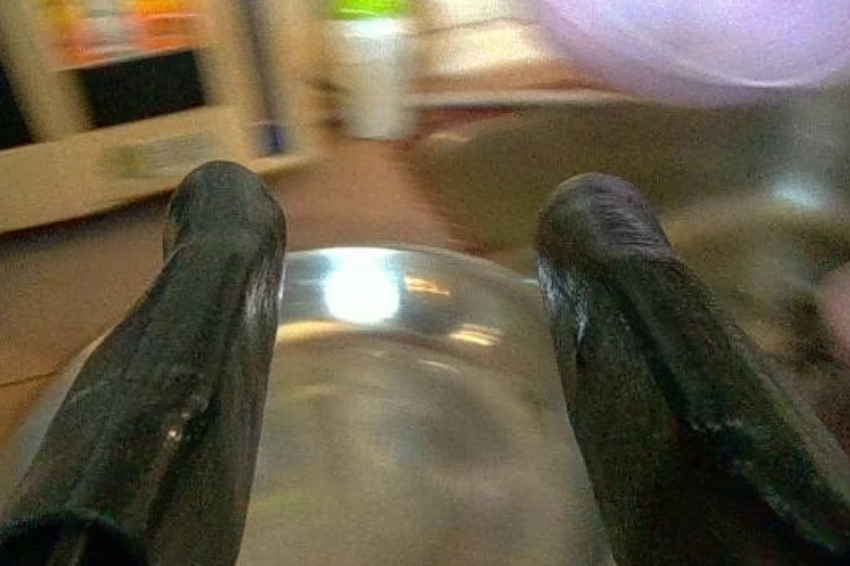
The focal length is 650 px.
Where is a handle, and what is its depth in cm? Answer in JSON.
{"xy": [169, 391], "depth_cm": 5.9}
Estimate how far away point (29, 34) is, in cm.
29.6
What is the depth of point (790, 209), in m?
0.554
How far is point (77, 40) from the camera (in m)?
0.303
